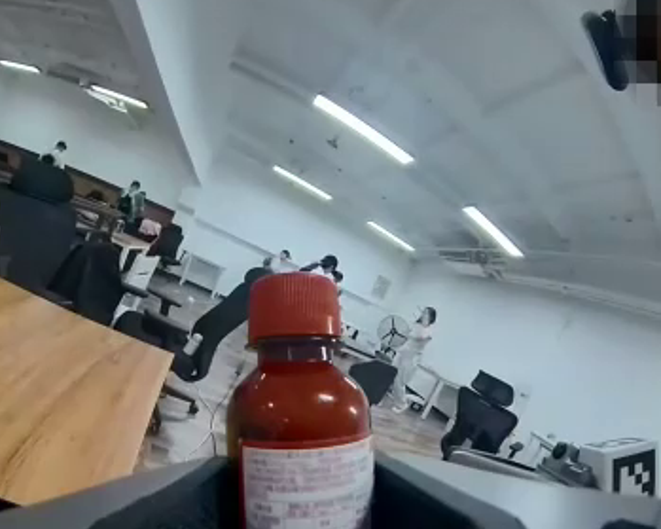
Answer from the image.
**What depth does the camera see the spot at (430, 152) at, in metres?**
3.9

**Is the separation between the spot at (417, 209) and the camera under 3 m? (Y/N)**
N

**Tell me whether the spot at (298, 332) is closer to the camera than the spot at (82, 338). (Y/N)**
Y

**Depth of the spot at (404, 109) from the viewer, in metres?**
3.4

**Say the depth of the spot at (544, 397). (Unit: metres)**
3.5

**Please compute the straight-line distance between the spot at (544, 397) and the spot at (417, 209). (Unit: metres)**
3.8

